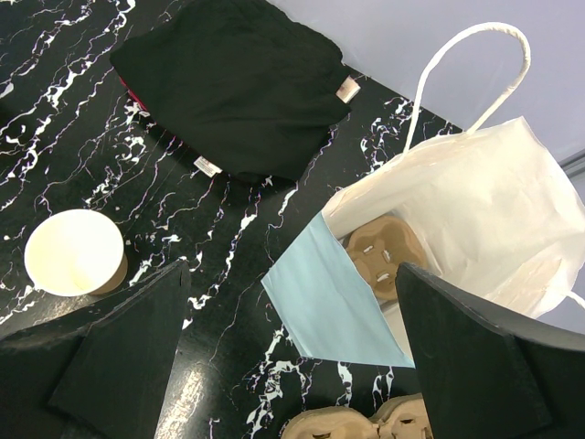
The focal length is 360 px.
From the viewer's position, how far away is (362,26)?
1.822 ft

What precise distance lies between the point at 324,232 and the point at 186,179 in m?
0.321

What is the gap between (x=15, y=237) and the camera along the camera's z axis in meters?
0.427

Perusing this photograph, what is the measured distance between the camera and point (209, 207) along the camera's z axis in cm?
49.4

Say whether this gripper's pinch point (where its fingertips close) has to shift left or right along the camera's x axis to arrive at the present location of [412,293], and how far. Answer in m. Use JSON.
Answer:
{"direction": "right", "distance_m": 0.044}

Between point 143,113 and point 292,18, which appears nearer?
point 143,113

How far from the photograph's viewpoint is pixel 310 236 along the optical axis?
0.857 ft

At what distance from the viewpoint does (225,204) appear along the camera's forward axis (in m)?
0.500

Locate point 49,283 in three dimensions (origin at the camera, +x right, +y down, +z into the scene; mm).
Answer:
(-236, 58, 339)

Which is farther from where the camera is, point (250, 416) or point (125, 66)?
point (125, 66)

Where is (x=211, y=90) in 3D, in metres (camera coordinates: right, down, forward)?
(-0.116, -0.182, 0.488)

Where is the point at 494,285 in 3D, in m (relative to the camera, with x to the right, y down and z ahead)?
(0.186, 0.059, 0.335)

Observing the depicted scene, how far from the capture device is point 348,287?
9.57 inches

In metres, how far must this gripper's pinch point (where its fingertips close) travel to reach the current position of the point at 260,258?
0.342

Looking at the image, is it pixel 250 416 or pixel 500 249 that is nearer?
pixel 500 249

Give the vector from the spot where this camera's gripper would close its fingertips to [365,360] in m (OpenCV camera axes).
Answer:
(0.055, 0.087, 0.128)

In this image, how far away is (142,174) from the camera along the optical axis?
19.18 inches

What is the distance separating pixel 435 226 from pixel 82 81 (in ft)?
1.744

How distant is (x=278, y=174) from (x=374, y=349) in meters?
0.294

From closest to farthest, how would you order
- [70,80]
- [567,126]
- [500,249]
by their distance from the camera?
[500,249] < [70,80] < [567,126]

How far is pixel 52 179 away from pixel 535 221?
0.556 metres

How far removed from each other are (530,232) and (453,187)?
0.301 feet

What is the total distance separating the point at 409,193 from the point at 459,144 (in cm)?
13.2

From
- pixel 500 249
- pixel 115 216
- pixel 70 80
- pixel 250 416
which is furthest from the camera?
pixel 70 80

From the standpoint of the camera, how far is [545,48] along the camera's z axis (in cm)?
47.2

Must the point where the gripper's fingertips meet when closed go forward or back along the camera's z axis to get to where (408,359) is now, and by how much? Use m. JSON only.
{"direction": "forward", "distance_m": 0.074}

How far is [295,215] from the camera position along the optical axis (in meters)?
0.518
